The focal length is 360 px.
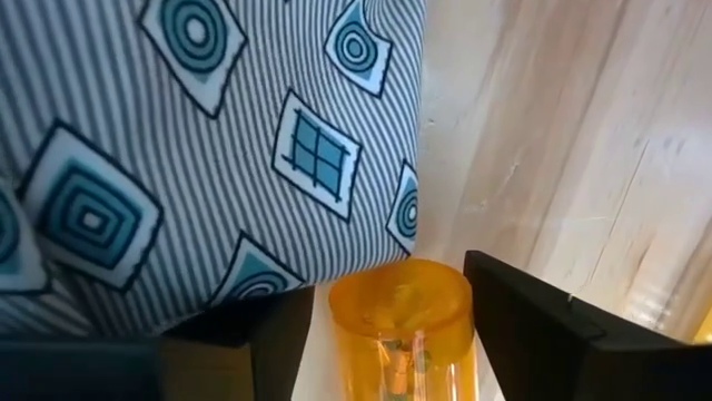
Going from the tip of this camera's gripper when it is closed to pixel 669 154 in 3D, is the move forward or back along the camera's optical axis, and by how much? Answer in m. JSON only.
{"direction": "forward", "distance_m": 0.021}

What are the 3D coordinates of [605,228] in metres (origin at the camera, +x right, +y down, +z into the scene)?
(0.093, 0.009, 0.133)

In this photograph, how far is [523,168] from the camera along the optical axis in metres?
0.12

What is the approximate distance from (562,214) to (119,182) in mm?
131

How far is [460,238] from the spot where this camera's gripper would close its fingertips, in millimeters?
26

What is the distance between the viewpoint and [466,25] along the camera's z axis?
99mm

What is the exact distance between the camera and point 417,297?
3.64 inches

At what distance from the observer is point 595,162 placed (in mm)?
123

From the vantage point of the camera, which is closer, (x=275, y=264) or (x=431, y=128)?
(x=275, y=264)

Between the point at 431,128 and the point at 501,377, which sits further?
the point at 431,128

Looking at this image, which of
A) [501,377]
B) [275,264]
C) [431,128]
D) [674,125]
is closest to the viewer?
[275,264]

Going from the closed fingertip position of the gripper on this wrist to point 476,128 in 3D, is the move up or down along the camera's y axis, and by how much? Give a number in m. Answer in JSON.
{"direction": "up", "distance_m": 0.041}

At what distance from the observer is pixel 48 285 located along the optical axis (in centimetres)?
4.3

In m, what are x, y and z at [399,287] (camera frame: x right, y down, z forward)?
(0.011, 0.022, 0.094)

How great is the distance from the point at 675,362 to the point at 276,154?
0.06 m

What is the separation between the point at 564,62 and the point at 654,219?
0.08m

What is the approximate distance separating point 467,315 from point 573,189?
0.215 ft

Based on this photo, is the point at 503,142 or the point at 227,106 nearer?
the point at 227,106

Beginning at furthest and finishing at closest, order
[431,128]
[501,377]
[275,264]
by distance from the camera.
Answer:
[431,128]
[501,377]
[275,264]

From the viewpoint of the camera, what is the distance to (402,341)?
8.8 centimetres

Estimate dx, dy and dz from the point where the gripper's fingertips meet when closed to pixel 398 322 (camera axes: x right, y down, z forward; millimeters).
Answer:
(0, 11, -20)

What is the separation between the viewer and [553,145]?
117mm

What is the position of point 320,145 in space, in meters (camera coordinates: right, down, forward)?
(-0.007, -0.011, 0.069)

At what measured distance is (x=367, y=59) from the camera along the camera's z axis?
0.08 metres

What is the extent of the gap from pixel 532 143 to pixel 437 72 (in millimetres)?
40

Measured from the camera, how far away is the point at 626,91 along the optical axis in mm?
118

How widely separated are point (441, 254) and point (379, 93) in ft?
0.20
